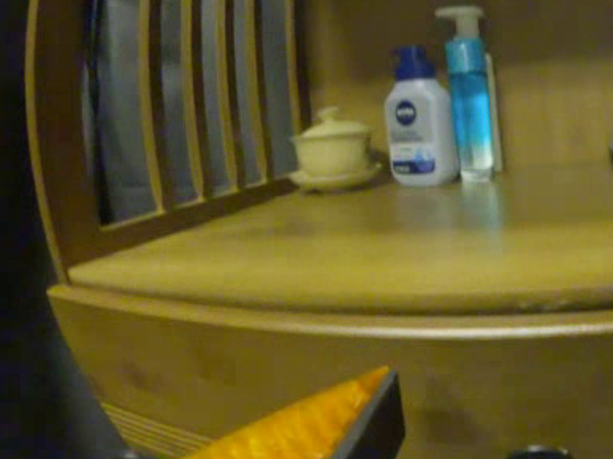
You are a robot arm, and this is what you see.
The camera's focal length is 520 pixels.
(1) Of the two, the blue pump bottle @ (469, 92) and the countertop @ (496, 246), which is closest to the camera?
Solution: the countertop
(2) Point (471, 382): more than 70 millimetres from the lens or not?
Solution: yes
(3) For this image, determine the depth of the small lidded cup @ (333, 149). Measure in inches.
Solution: approx. 18.1 inches
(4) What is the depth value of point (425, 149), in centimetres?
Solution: approx. 42.9 centimetres
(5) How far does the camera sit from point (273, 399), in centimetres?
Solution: approx. 22.2 centimetres
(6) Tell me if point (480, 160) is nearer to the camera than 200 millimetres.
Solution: no
